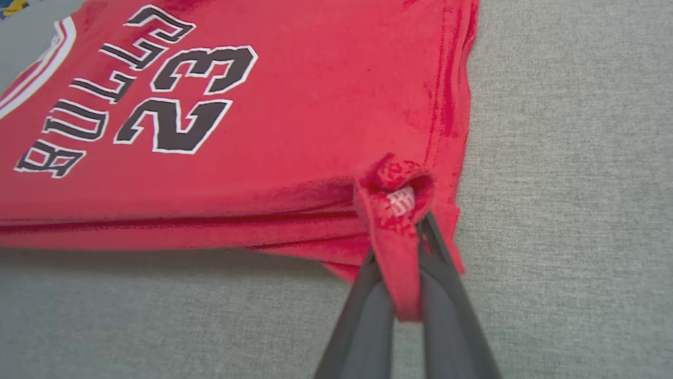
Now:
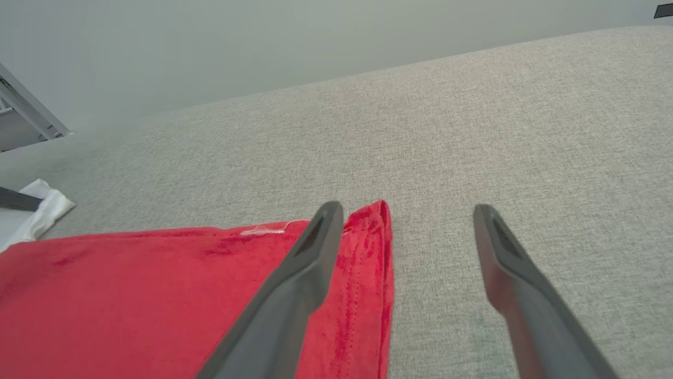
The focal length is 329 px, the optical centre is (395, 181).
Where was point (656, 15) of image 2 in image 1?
out of view
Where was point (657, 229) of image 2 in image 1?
out of view
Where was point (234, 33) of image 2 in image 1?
out of view
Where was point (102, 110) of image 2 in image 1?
out of view
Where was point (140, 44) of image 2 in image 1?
out of view
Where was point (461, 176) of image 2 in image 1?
[525, 5]
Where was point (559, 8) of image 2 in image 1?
out of view
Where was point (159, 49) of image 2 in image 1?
out of view
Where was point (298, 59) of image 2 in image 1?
out of view
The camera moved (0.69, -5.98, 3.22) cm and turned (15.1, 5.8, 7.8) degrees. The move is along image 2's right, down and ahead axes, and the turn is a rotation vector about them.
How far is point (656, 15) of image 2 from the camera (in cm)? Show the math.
Match in image 1: out of view, so can't triangulate
Estimated depth ~ 50.2 cm
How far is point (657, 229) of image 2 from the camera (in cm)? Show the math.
Match in image 1: out of view, so can't triangulate
Estimated depth ~ 16.0 cm
